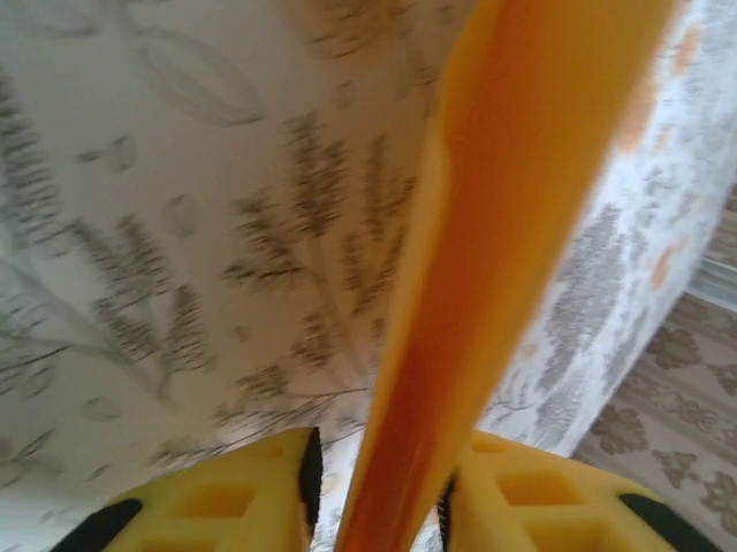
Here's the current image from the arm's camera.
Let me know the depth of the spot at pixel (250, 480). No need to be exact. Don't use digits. seven centimetres
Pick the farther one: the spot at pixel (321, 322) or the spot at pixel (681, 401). the spot at pixel (681, 401)
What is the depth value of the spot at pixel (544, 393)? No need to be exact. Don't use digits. thirty centimetres
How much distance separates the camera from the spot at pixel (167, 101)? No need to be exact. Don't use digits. six centimetres
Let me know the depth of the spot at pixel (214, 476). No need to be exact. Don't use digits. seven centimetres
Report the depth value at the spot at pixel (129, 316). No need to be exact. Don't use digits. seven centimetres
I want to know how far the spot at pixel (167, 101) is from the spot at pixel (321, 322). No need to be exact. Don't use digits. six centimetres
